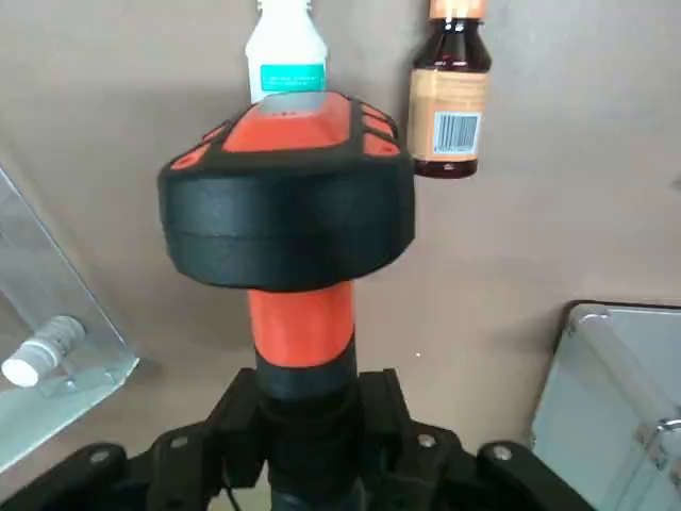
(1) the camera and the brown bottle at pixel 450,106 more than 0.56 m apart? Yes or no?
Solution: no
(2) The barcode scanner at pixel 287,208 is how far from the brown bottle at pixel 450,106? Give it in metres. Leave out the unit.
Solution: 0.178
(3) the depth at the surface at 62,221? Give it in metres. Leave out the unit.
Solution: 0.318
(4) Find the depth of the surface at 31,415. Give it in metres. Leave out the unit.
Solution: 0.352
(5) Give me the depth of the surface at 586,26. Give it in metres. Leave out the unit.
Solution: 0.236
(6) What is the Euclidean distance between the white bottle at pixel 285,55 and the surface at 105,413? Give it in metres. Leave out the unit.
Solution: 0.391
